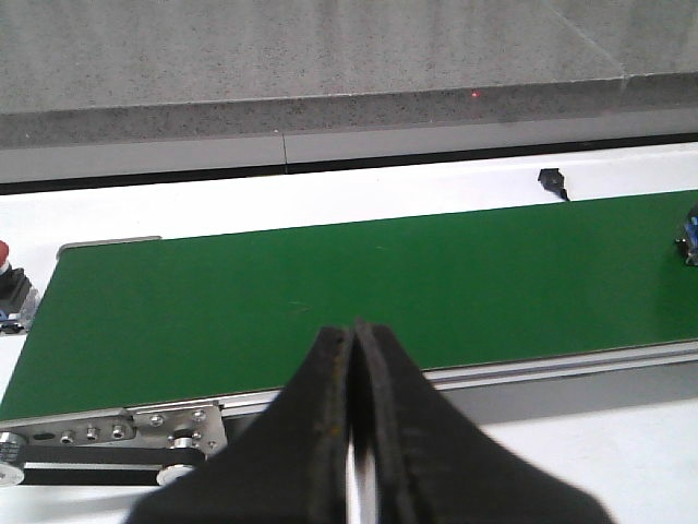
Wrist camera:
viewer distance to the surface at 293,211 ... 56.3 cm.
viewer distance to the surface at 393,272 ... 39.7 cm.
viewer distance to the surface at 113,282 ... 39.2 cm.
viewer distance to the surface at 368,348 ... 10.1 cm.
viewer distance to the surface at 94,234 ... 53.7 cm.
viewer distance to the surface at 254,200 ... 57.8 cm.
